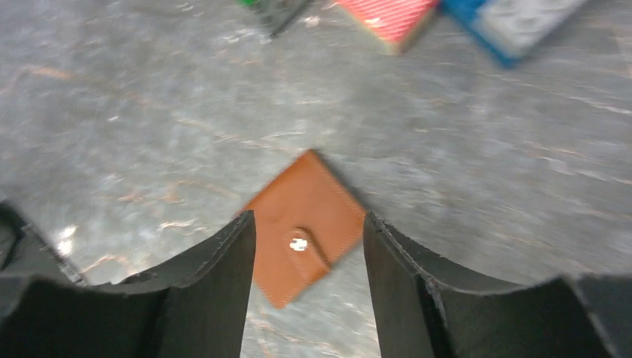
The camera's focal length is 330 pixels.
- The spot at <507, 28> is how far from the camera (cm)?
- roughly 18.2 centimetres
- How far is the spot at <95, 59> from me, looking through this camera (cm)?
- roughly 33.6 centimetres
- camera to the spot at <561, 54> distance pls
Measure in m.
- roughly 0.208 metres
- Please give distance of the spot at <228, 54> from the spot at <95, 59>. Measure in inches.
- roughly 6.4 inches
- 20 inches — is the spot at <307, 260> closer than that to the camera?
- yes
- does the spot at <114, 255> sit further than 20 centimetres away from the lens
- yes
